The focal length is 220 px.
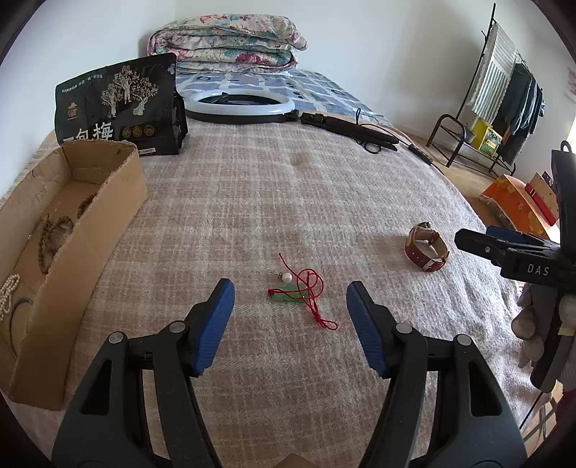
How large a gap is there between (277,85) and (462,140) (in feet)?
4.894

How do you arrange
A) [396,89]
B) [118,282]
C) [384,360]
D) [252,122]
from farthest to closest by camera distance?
[396,89]
[252,122]
[118,282]
[384,360]

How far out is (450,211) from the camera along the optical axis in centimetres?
30.3

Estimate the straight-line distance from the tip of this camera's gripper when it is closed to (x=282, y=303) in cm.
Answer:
4.1

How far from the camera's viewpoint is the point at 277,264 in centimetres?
18.8

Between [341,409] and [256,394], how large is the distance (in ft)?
0.201

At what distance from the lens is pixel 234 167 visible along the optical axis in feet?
0.891

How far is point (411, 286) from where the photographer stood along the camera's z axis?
0.633ft

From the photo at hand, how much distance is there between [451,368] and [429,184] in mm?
389

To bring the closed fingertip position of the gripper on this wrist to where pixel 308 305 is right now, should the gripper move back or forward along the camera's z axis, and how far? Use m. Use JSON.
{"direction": "forward", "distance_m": 0.033}

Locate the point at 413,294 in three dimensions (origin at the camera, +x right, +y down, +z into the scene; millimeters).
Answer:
(123, 67, 187)

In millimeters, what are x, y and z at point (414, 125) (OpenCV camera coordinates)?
(1182, -947, 1685)

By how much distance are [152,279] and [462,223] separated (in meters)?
0.430

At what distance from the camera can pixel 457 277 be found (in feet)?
0.696

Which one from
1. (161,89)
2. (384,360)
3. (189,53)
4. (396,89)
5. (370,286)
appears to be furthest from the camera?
(396,89)

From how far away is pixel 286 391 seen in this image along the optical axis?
11.8 centimetres

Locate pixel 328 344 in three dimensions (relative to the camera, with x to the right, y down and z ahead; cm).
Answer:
(2.9, 8.7, 14.6)

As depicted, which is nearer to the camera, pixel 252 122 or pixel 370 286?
pixel 370 286

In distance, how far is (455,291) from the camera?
19.5 centimetres

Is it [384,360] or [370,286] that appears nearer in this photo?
[384,360]

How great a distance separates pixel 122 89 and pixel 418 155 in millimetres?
589

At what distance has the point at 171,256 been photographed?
17.1 centimetres

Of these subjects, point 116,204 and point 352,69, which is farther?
point 352,69

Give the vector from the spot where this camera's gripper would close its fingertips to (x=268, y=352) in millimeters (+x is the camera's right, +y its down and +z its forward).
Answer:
(-14, 53, 5)

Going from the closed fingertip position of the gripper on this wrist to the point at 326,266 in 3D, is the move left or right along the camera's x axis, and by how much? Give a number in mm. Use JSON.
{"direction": "right", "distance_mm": 34}

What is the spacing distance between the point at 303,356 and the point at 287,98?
52.0cm

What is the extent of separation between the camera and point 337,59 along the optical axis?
3.973ft
